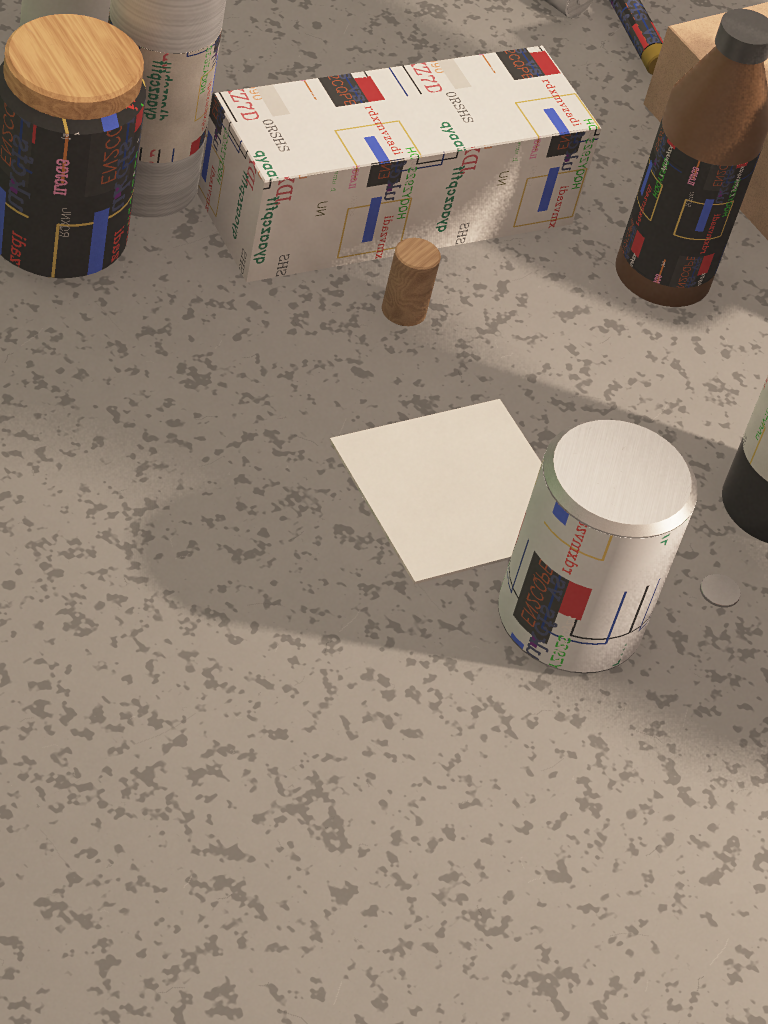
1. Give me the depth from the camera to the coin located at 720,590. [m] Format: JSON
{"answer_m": 1.26}
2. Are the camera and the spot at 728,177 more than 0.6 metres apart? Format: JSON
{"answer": true}
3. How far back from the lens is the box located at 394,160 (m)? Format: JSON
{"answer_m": 1.33}
